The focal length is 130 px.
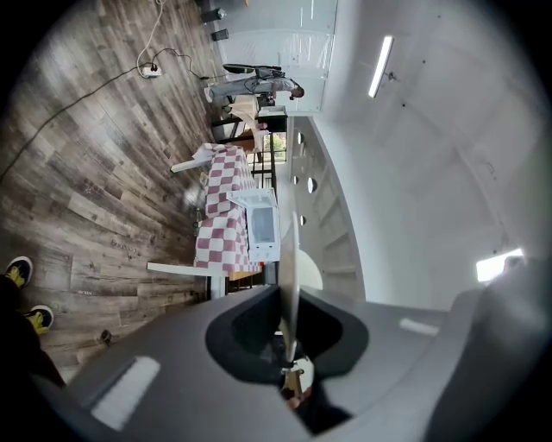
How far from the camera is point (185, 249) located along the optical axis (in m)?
1.253

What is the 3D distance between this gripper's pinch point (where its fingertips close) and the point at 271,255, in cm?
93.5

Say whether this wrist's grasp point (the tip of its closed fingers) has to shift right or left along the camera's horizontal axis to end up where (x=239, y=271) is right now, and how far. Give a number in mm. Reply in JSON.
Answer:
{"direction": "left", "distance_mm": 255}

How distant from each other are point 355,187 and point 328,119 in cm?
243.1

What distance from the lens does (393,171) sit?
2.342 m

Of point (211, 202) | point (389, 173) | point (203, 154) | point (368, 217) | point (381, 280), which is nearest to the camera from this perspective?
point (211, 202)

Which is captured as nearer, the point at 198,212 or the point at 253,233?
the point at 253,233

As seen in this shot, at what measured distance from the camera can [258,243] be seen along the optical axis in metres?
1.043

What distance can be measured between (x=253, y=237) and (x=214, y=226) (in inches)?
14.08

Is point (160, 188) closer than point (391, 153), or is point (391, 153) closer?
point (160, 188)

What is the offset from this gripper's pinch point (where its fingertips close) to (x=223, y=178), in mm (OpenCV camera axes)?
(-407, -367, 784)

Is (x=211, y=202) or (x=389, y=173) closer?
(x=211, y=202)

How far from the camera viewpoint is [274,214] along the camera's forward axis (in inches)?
40.69

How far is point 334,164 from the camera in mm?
2396

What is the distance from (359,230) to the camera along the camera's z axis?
1886mm

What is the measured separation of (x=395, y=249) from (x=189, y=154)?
3.385 meters

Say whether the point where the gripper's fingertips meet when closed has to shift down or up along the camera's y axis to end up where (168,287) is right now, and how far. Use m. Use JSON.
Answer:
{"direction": "down", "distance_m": 0.541}

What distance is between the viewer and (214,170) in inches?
36.24

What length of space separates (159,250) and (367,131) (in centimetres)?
495.2

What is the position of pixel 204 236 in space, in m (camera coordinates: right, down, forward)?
(-0.462, 0.103, 0.757)

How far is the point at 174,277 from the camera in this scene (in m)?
0.981

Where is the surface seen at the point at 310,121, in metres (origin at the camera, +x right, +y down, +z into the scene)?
(0.958, -2.899, 3.192)

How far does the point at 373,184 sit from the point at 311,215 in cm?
435.5

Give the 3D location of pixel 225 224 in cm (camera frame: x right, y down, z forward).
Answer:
(-32.7, 2.6, 77.7)

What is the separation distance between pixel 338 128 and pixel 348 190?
2.196 m

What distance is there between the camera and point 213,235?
2.483 feet

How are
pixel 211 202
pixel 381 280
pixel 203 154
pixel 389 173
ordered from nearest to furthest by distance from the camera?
pixel 211 202 → pixel 203 154 → pixel 381 280 → pixel 389 173
